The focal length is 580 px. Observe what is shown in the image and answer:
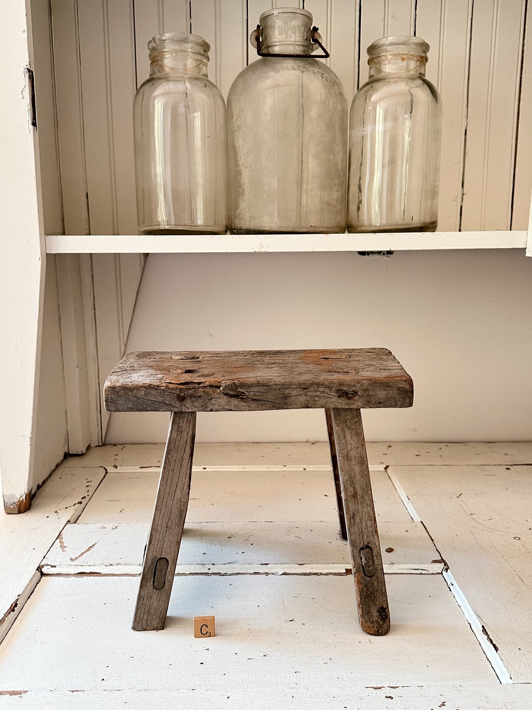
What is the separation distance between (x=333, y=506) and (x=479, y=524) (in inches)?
9.2

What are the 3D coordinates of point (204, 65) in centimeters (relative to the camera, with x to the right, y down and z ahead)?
(-10, -49, 99)

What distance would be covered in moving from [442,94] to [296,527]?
85cm

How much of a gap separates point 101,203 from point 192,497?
599mm

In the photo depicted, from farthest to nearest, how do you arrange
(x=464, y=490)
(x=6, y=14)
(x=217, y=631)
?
(x=464, y=490)
(x=6, y=14)
(x=217, y=631)

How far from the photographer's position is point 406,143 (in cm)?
97

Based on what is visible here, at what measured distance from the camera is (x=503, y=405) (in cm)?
127

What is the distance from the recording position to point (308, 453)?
1221 millimetres

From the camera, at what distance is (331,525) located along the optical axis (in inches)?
36.4

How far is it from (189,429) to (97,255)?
65 cm

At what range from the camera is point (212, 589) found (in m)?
0.76

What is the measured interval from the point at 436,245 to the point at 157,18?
0.68 metres

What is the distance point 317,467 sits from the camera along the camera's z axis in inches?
45.3

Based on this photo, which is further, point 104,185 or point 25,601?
point 104,185

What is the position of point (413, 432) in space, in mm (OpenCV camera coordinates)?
(325, 170, 1283)

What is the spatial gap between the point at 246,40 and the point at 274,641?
1023 millimetres

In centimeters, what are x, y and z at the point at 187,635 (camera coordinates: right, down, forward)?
(-9, 33, 68)

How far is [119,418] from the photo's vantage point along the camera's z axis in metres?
1.27

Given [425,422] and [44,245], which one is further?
[425,422]

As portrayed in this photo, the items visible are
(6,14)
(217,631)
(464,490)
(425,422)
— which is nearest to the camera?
(217,631)

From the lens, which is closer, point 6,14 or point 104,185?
point 6,14

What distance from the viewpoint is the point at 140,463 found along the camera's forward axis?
1.17 meters

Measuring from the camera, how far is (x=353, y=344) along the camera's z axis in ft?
4.07
